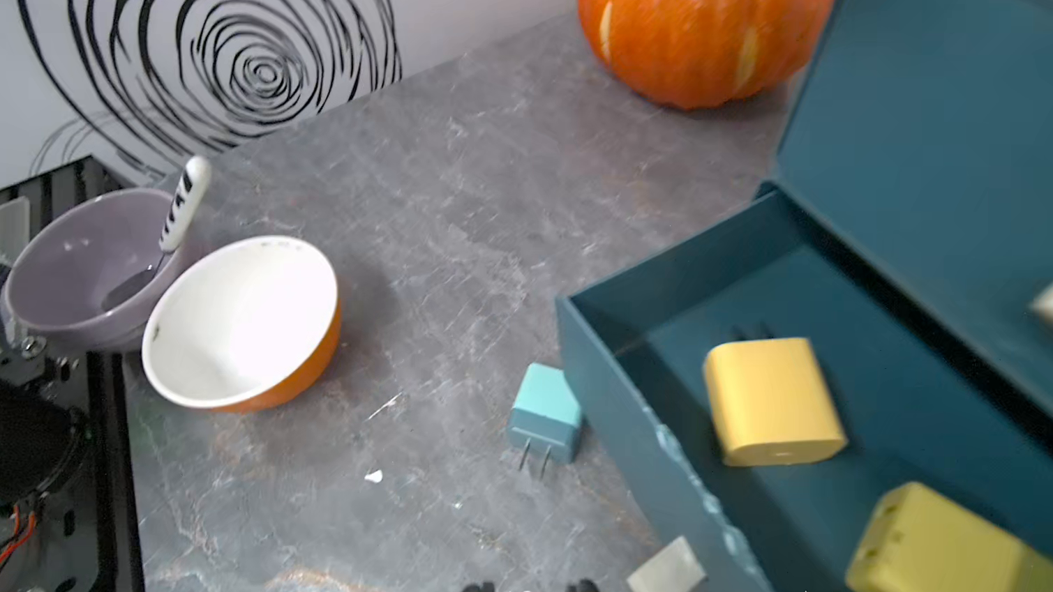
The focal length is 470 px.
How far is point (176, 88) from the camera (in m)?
0.467
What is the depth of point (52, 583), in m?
0.260
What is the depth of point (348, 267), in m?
0.376
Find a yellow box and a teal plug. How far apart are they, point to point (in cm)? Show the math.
Yellow box: pixel (949, 576), depth: about 15.0 cm
Teal plug: pixel (544, 416), depth: about 27.2 cm
Difference across the image: about 12.9 cm
Depth difference = 27.2 - 15.0 = 12.2 cm
Straight-line distance = sqrt(difference across the image^2 + depth difference^2) = sqrt(12.9^2 + 12.2^2) = 17.8 cm
